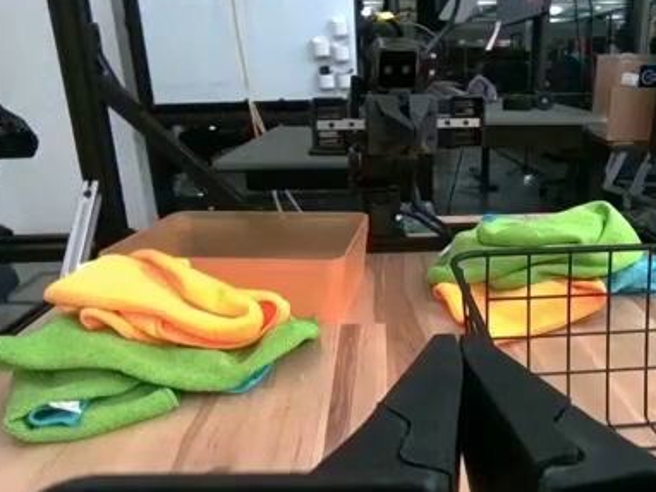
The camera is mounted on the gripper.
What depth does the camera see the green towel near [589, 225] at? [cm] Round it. 58
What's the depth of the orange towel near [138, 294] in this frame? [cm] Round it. 45
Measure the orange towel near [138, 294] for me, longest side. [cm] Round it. 17
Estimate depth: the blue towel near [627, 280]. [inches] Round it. 24
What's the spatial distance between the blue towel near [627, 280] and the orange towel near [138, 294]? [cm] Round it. 48
